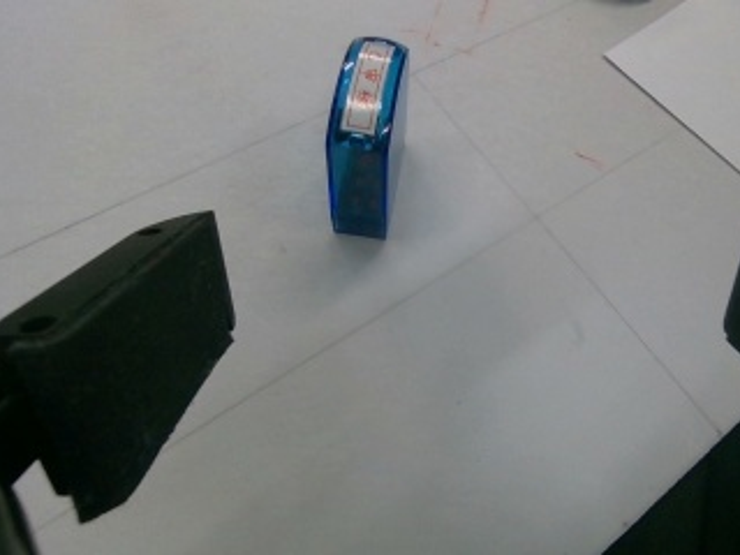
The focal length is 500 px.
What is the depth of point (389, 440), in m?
0.165
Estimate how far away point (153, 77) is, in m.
0.215
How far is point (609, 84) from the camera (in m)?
0.244
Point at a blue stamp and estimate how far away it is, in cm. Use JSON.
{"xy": [368, 139], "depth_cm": 14.9}
